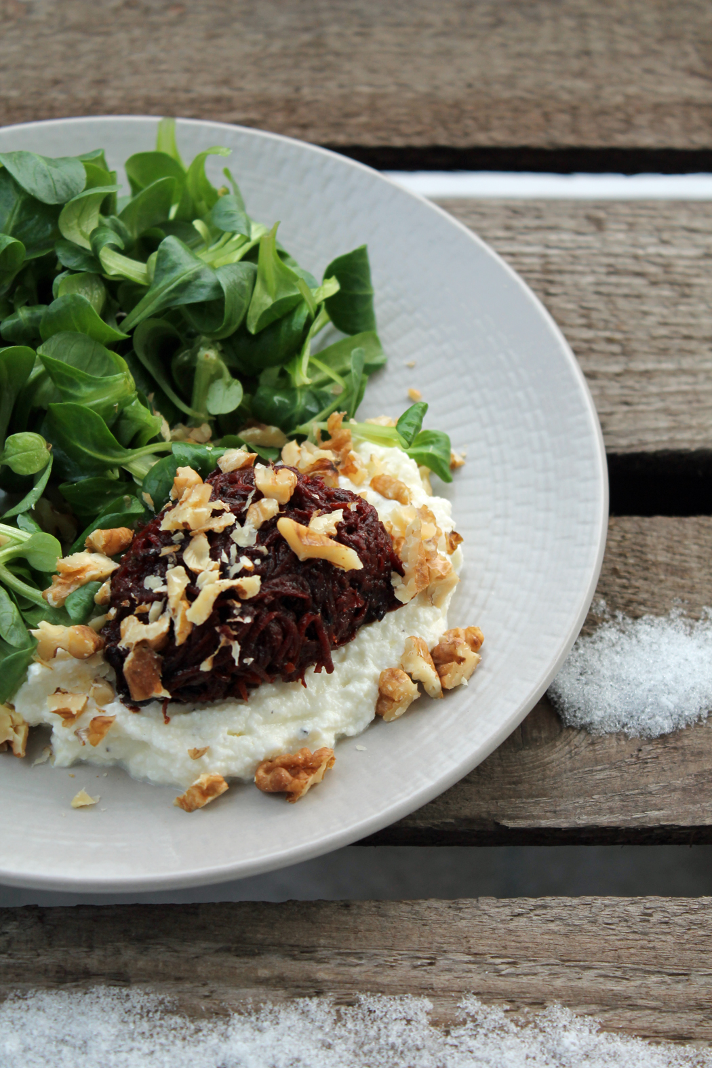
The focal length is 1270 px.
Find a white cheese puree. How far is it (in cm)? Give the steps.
Pixel: (264, 706)
Edge pixels: (62, 767), (459, 568)
Apparent span = √((459 − 62)² + (767 − 568)²) = 444 px
True span ≈ 12.8 cm
Distance from the camera = focal length × true span / apparent span = 1270 × 12.8 / 444 = 36.6 cm
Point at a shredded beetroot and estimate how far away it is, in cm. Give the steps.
Pixel: (280, 603)
Edge pixels: (107, 651), (390, 547)
Apparent span = √((390 − 107)² + (651 − 547)²) = 302 px
True span ≈ 8.7 cm
Distance from the camera = focal length × true span / apparent span = 1270 × 8.7 / 302 = 36.6 cm
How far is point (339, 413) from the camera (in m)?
0.419
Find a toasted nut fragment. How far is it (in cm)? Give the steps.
Pixel: (317, 546)
Edge pixels: (277, 527), (362, 566)
Apparent span = √((362 − 277)² + (566 − 527)²) = 94 px
True span ≈ 2.7 cm
Distance from the camera = focal length × true span / apparent span = 1270 × 2.7 / 94 = 36.5 cm
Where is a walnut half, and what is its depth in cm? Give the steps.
Pixel: (293, 772)
Edge pixels: (255, 785), (335, 759)
Apparent span = √((335 − 255)² + (785 − 759)²) = 84 px
True span ≈ 2.4 cm
Distance from the camera = focal length × true span / apparent span = 1270 × 2.4 / 84 = 36.3 cm
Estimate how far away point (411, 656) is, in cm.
37.6
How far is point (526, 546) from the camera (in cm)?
41.2
